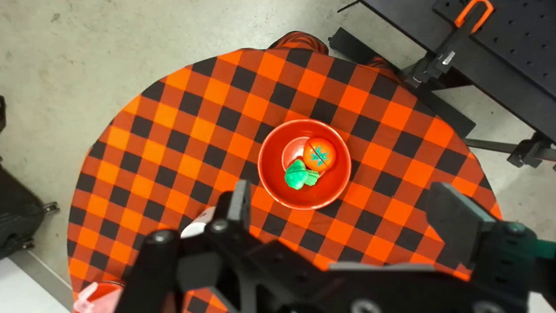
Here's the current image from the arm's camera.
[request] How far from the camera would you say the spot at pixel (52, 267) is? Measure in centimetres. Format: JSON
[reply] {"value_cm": 174.5}
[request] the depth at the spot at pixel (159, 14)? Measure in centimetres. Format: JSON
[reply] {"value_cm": 144.2}
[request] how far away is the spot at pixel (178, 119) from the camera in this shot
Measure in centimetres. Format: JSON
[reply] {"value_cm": 65.3}
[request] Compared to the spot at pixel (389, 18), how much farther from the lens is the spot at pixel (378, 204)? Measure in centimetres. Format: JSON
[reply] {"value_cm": 15.9}
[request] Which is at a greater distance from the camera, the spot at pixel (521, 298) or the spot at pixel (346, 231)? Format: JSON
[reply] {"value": "spot at pixel (346, 231)"}
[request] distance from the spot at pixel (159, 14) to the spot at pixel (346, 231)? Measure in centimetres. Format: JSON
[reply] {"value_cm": 130.9}
